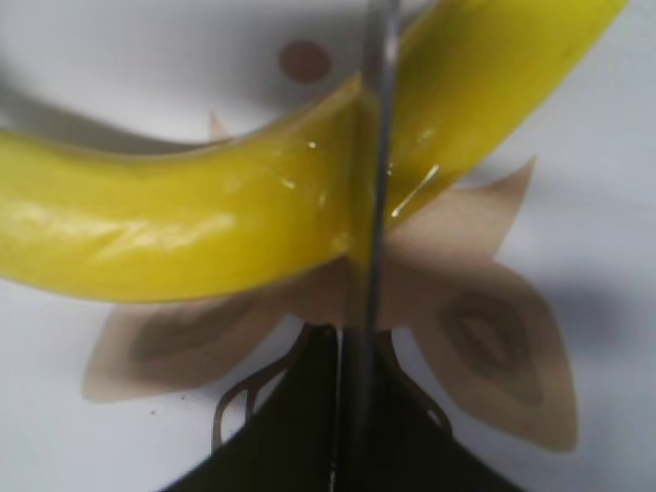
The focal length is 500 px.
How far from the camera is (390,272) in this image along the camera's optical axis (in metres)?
0.140

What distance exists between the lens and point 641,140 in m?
0.145

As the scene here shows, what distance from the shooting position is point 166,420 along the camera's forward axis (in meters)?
0.138

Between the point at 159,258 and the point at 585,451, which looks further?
the point at 585,451

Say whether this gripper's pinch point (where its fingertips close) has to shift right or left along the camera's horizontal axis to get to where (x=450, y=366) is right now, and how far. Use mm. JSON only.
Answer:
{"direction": "right", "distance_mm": 32}

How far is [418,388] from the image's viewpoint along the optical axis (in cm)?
14.2

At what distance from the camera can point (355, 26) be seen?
0.448 feet

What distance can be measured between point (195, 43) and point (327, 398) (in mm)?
98

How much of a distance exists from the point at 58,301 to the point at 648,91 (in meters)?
0.173

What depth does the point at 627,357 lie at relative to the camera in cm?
14.7

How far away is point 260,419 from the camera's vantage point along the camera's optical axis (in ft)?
0.259

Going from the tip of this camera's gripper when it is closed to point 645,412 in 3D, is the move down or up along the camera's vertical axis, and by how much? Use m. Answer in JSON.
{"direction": "down", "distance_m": 0.018}

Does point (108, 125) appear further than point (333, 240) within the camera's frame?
Yes

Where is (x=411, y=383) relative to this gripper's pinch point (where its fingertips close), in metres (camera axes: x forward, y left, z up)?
(0.022, -0.021, -0.008)

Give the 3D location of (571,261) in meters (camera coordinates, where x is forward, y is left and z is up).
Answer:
(0.144, -0.069, -0.009)

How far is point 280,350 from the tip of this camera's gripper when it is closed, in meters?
0.025

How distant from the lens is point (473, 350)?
0.143 metres

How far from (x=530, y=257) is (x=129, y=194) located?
0.350ft

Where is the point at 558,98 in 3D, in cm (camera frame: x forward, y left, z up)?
(14.2, -6.4, 3.6)

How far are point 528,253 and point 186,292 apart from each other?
94 mm

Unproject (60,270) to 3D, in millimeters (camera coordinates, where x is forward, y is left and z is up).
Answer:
(105, 55, -9)

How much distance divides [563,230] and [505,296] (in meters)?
0.025

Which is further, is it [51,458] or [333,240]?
[51,458]

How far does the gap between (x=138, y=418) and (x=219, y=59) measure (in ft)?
0.325

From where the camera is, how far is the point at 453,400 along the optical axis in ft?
0.470
